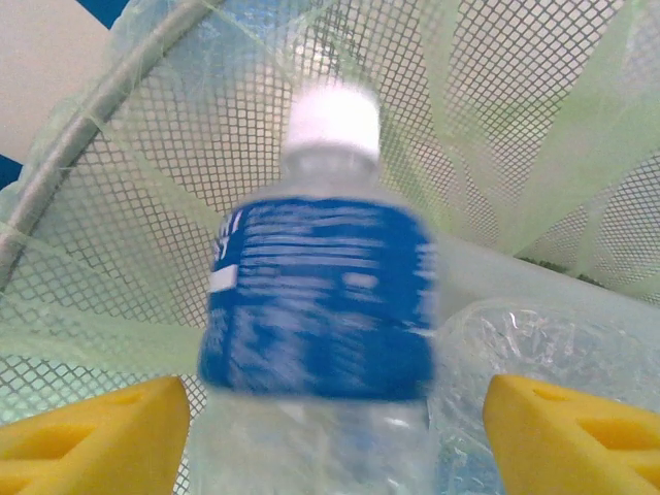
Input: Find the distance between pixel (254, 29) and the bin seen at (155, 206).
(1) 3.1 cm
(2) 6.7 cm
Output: 2
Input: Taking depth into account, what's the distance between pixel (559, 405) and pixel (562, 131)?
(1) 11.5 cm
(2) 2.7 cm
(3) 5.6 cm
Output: 1
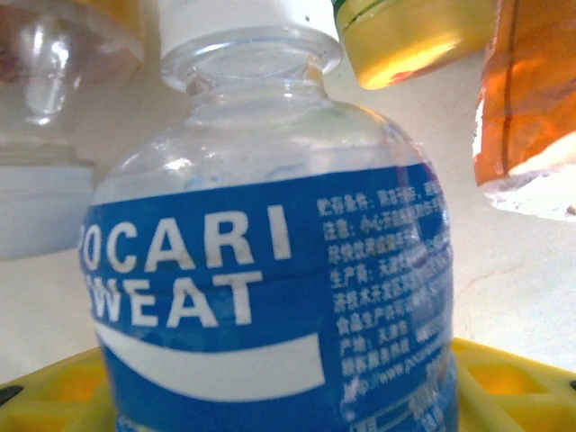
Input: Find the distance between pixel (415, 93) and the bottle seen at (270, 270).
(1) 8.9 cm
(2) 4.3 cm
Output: 1
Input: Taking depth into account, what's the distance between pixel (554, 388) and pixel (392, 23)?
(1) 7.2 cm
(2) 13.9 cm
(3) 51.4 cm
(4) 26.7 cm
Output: 1
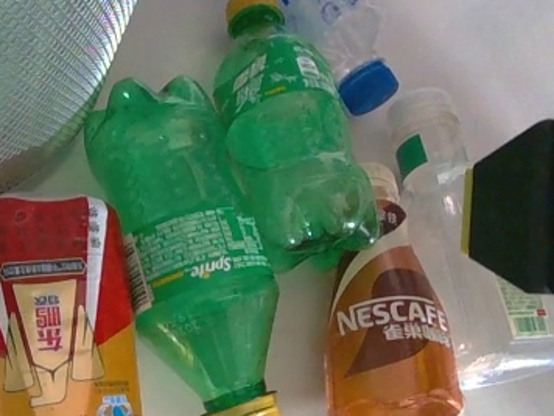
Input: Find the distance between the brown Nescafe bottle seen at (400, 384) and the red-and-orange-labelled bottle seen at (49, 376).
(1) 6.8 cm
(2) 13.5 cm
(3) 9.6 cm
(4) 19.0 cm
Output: 2
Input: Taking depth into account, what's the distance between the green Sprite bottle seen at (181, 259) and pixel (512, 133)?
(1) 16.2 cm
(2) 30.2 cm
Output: 2
